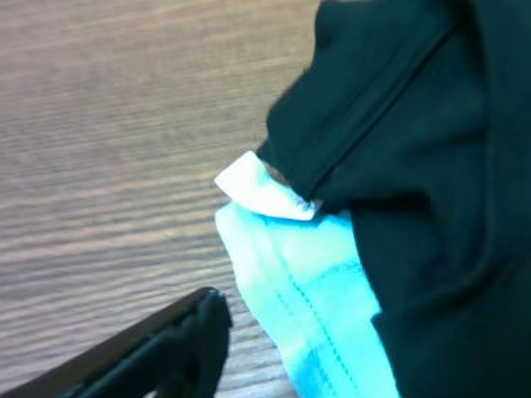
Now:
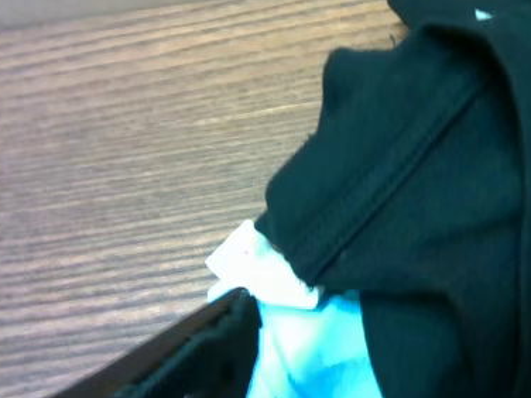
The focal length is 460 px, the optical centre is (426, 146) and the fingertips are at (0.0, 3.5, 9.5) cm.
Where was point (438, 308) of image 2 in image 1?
[418, 211]
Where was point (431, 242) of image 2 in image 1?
[412, 155]
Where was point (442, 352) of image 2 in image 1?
[422, 246]
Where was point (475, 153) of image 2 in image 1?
[449, 79]
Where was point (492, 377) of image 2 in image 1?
[463, 262]
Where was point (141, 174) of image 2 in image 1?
[149, 118]
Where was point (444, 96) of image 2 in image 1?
[422, 33]
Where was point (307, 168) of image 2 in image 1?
[302, 98]
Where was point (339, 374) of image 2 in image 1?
[334, 275]
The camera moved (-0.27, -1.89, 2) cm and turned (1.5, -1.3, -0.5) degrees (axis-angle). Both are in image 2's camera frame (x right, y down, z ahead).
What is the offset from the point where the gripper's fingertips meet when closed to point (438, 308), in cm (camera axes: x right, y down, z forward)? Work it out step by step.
In image 1: (418, 211)
Lens distortion: small
Corrected for the turn = (418, 211) rotated by (-1.5, 1.3, 0.5) degrees = (428, 223)
Parallax in y = 223 - 308 = -85 px
Pixels from centre = 223 - 146 = 77 px
Depth = (focal length · move down - pixels from centre · move ahead) / parallax = (460 · (-1.89) - 77 · 2) / (-85) = (-869.4 - 154) / (-85) = -1023.4 / (-85) = 12.0 cm
Right of the camera = (x - centre x) · depth / focal length = (438 - 426) · 12.0 / 460 = 0.3 cm
Down from the camera = (y - centre y) · depth / focal length = (308 - 146) · 12.0 / 460 = 4.2 cm
From the fingertips = (right, down, depth) - fingertips = (0.3, 4.2, 12.0) - (0.0, 3.5, 9.5) = (0.3, 0.7, 2.5) cm
Between the fingers? no
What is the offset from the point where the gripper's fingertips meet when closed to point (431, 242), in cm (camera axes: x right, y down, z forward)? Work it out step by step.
In image 1: (412, 155)
Lens distortion: small
Corrected for the turn = (412, 155) rotated by (-1.5, 1.3, 0.5) degrees = (422, 167)
Parallax in y = 167 - 242 = -75 px
Pixels from centre = 167 - 146 = 21 px
Depth = (focal length · move down - pixels from centre · move ahead) / parallax = (460 · (-1.89) - 21 · 2) / (-75) = (-869.4 - 42) / (-75) = -911.4 / (-75) = 12.2 cm
Right of the camera = (x - centre x) · depth / focal length = (431 - 426) · 12.2 / 460 = 0.1 cm
Down from the camera = (y - centre y) · depth / focal length = (242 - 146) · 12.2 / 460 = 2.5 cm
From the fingertips = (right, down, depth) - fingertips = (0.1, 2.5, 12.2) - (0.0, 3.5, 9.5) = (0.1, -1.0, 2.7) cm
Between the fingers? no
